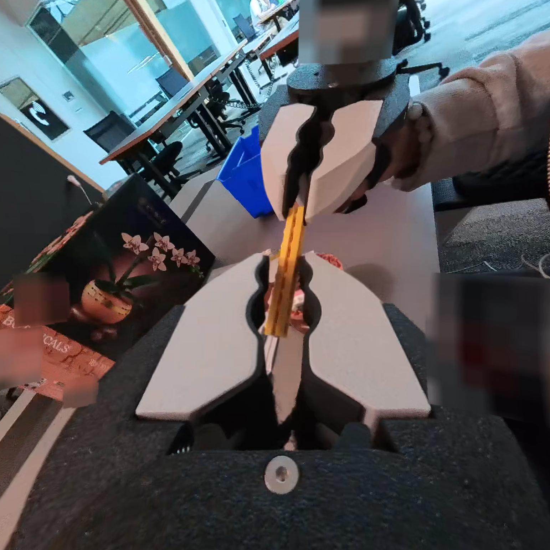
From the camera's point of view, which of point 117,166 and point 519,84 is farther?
point 117,166

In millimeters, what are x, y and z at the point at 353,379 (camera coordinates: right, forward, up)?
(19, 70, -26)

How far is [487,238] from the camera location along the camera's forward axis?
41.05 inches

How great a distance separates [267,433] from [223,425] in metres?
0.23

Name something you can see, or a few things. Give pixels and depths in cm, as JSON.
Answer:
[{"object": "long yellow lego strip", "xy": [286, 276], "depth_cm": 13.1}, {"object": "blue bin", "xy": [242, 176], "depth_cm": 47.9}, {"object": "dark set box", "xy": [118, 267], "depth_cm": 38.8}, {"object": "grey table", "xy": [377, 241], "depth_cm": 35.5}]

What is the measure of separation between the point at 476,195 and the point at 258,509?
0.43 metres

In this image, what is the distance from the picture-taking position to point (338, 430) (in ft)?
0.24

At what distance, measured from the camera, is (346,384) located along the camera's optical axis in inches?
2.69

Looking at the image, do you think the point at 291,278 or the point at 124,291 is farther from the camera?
the point at 124,291

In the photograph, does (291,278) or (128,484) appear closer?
(128,484)

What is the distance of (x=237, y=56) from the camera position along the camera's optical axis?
357.7cm

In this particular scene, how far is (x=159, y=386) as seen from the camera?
70 millimetres

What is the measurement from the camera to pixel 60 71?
4.31 m

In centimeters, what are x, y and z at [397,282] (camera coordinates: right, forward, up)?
(13.0, 29.9, -0.9)

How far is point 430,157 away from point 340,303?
0.21 meters

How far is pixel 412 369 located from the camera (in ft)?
0.23

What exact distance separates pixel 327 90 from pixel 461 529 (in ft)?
0.69

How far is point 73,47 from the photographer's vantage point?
4216 mm
